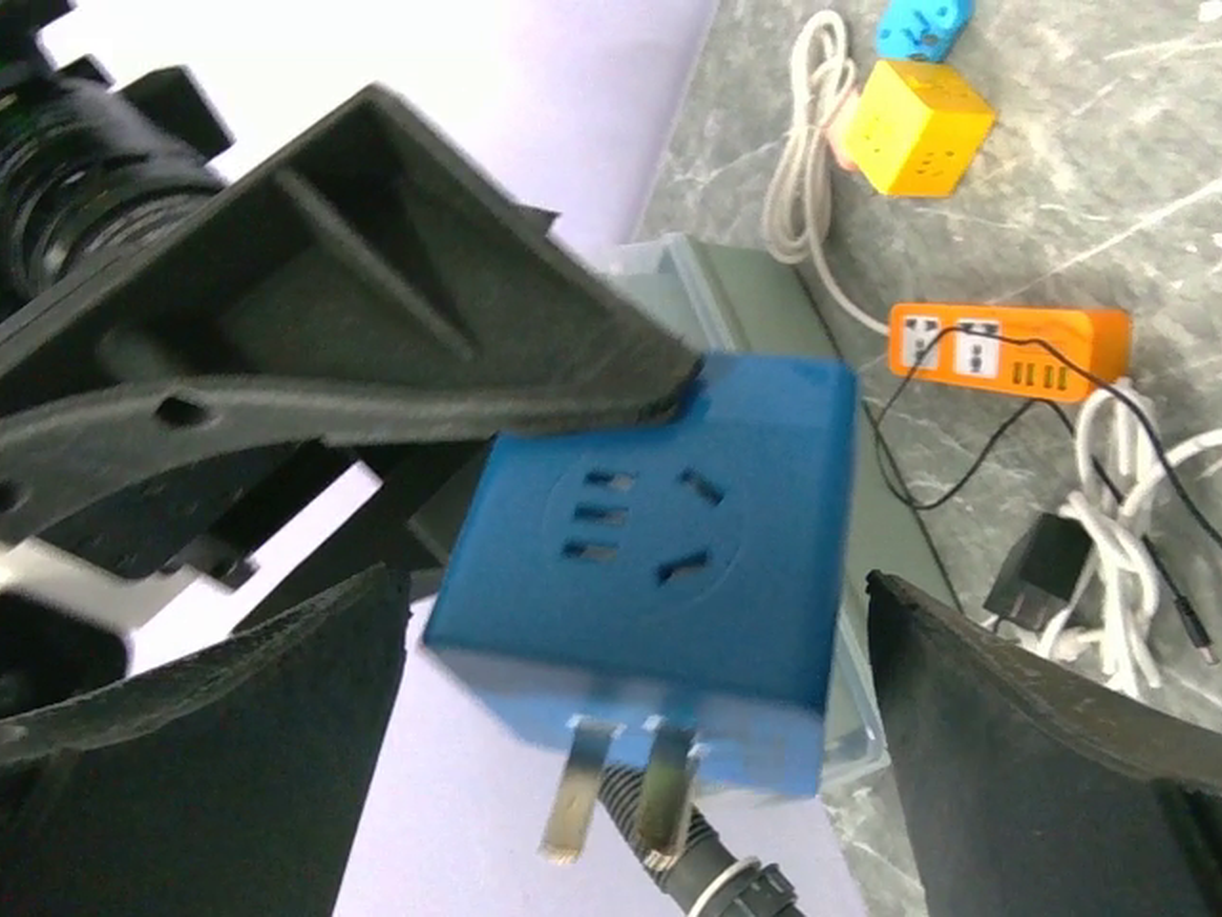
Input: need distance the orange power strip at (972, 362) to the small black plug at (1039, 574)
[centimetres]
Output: roughly 13.8 centimetres
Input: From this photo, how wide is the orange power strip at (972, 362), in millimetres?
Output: About 49 millimetres, judging by the image.
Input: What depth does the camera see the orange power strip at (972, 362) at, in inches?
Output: The depth is 19.8 inches.
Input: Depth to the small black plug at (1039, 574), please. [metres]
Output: Estimated at 0.438 metres.
